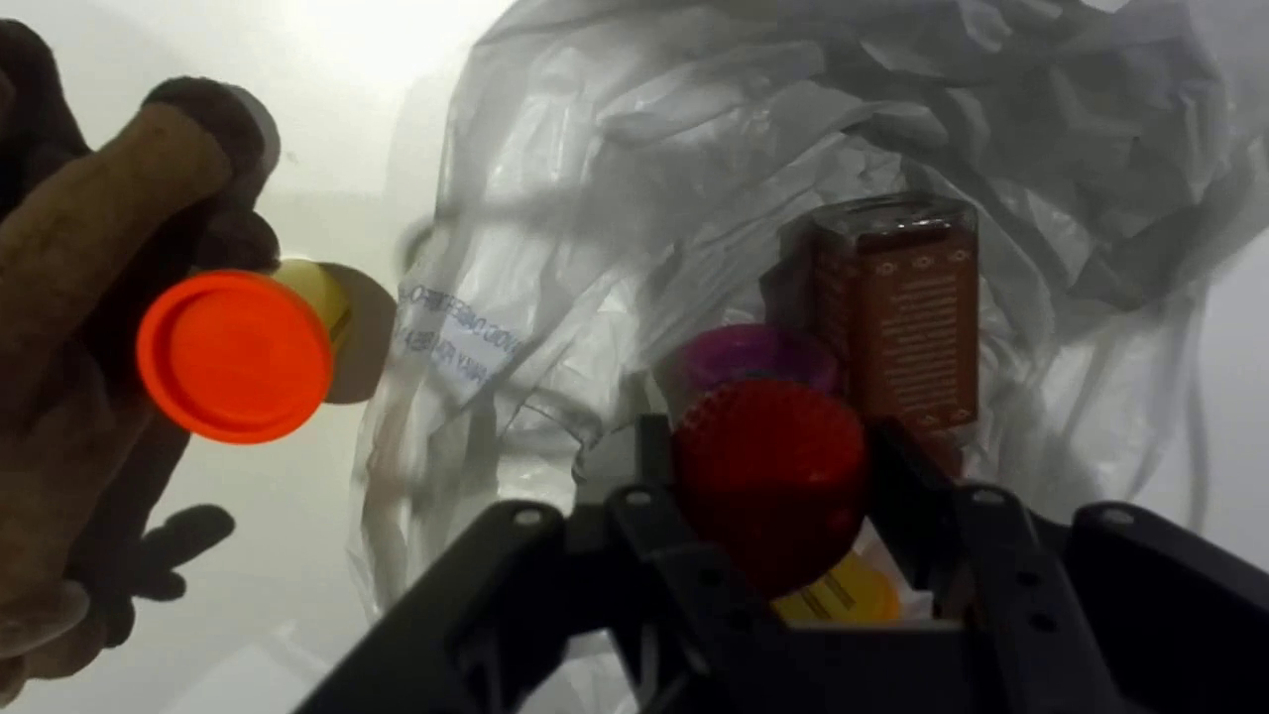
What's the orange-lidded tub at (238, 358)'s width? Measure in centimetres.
5.3 cm
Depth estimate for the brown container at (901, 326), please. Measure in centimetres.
23.3 cm
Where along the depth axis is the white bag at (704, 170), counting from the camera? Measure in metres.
0.237 m
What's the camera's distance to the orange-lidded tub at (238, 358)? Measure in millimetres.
210 mm
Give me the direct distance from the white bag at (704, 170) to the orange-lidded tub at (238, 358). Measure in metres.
0.152 m
